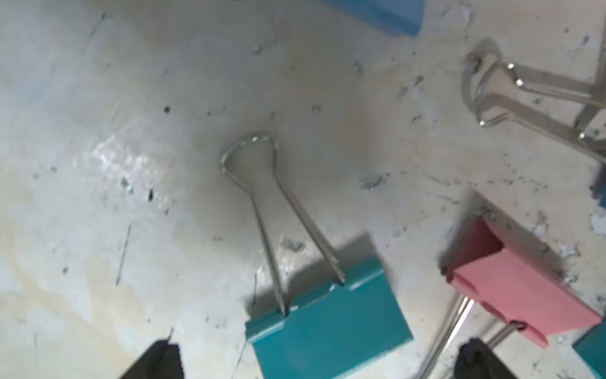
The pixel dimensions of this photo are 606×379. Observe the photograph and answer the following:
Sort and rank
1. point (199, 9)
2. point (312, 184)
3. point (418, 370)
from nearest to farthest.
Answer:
1. point (199, 9)
2. point (312, 184)
3. point (418, 370)

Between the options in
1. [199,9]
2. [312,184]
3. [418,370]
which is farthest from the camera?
[418,370]

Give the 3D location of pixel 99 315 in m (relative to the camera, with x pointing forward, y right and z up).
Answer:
(0.140, -0.067, -0.038)

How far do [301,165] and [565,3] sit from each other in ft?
0.347

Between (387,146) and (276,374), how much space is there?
79 millimetres

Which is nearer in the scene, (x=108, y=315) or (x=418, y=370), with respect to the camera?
(x=108, y=315)

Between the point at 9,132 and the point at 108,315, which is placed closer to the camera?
the point at 9,132

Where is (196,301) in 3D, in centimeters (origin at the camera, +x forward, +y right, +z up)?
(14.2, -3.6, -3.5)

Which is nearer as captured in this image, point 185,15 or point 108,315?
point 185,15

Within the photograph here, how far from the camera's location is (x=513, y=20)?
0.123 metres

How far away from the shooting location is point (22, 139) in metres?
0.120

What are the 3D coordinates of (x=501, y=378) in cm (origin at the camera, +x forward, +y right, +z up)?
(8.4, 4.2, -3.6)

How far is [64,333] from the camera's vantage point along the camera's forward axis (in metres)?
0.140

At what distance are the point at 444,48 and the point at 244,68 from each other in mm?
66

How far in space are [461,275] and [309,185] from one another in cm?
6.3

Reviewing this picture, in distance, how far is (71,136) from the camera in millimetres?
121

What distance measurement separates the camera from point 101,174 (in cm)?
12.6

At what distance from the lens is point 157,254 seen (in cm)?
13.5

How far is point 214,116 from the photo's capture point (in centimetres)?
12.4

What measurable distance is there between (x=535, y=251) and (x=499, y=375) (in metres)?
0.084

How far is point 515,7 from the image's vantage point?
0.122 meters

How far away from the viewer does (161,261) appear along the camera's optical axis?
0.136 meters

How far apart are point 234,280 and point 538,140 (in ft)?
0.392
